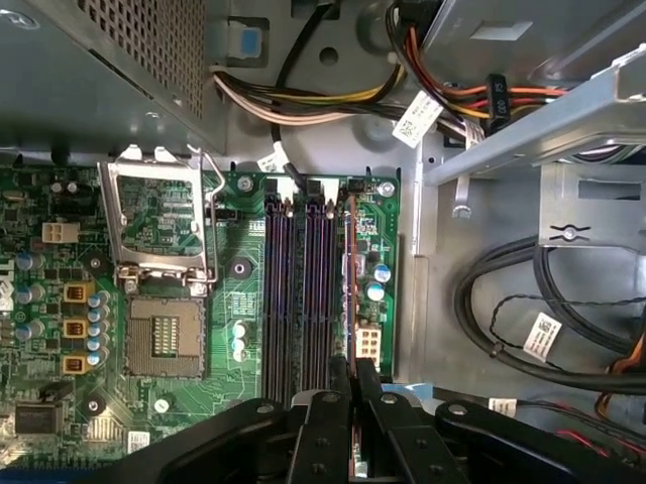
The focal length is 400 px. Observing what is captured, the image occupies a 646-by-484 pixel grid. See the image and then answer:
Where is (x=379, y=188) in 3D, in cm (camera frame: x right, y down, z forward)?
(2.8, -3.0, 20.5)

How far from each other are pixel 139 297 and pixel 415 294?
0.480ft

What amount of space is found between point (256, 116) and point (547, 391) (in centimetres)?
22.2

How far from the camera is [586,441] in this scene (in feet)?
0.709

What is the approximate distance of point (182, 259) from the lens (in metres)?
0.200

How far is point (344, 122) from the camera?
21.5cm

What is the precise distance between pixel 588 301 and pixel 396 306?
0.109 meters

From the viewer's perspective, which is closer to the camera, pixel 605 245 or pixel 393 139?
pixel 605 245

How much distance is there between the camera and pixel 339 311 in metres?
0.203

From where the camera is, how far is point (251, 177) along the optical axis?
205mm

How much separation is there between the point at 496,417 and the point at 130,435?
191 millimetres

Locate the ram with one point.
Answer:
(351, 292)

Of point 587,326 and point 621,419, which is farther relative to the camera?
point 621,419

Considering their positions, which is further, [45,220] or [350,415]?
[45,220]

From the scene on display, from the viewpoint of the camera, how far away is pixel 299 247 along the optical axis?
0.203 metres

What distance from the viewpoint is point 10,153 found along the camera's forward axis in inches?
8.18

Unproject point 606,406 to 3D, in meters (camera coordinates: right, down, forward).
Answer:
(0.150, 0.085, 0.209)

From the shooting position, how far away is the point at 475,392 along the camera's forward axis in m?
0.225
